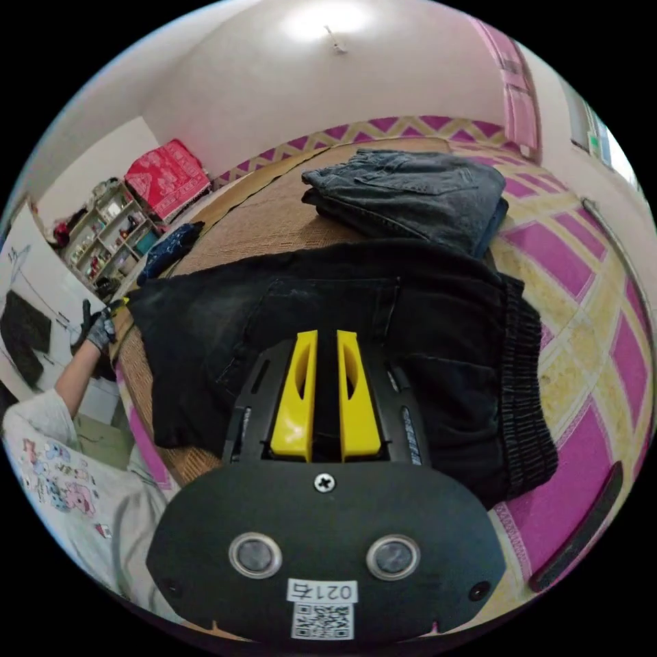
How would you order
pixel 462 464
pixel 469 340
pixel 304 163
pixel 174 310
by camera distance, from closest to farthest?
1. pixel 462 464
2. pixel 469 340
3. pixel 174 310
4. pixel 304 163

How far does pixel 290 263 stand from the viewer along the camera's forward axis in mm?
330

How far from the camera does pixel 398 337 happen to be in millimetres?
194

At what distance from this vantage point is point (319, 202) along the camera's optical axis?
14.94 inches

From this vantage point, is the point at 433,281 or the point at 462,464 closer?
the point at 462,464

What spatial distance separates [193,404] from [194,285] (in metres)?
0.37

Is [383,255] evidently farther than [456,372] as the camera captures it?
Yes

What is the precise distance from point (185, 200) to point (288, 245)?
3.00 metres

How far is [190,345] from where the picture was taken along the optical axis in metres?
0.31

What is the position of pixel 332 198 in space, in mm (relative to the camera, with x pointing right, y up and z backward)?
(4, 258, -317)

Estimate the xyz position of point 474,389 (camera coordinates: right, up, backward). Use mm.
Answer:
(119, -45, -130)

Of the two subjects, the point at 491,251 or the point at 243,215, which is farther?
the point at 243,215

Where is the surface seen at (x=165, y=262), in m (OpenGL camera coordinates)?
(-0.734, 0.322, -0.650)

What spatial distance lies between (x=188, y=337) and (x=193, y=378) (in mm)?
110

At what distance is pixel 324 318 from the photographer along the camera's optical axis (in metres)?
0.24

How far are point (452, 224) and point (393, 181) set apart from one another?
0.16 meters

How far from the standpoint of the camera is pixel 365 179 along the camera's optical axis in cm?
30.2

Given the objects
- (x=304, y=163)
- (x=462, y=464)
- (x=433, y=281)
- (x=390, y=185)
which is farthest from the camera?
(x=304, y=163)

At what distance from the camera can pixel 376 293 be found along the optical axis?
232mm

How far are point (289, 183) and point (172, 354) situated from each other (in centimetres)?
91.4

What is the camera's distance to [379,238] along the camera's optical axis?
11.44 inches

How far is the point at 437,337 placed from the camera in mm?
165

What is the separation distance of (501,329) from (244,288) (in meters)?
0.39
